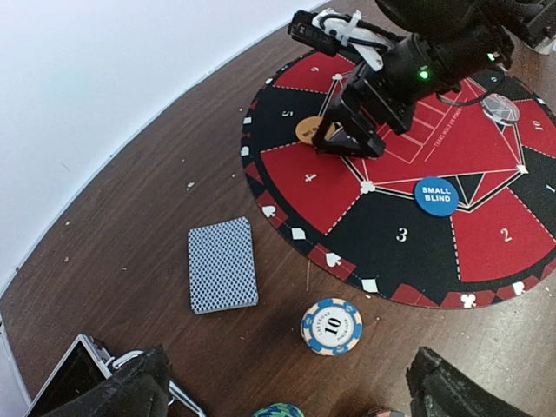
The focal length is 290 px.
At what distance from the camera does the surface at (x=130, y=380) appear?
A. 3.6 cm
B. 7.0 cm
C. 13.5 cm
B
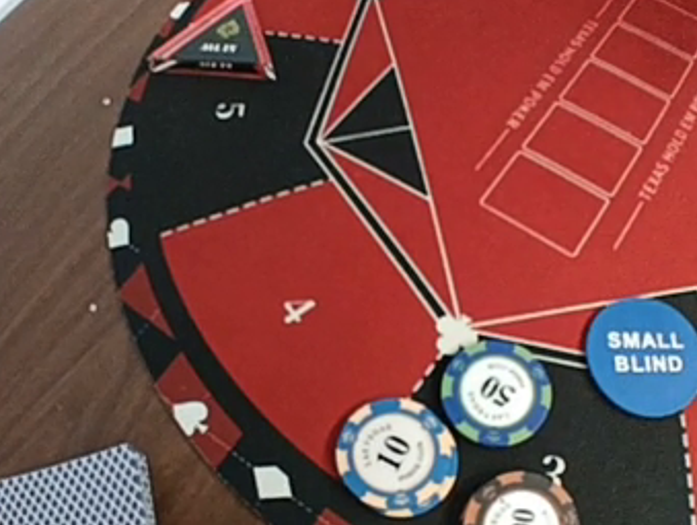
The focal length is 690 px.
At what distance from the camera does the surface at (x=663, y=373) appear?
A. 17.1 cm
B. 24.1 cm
B
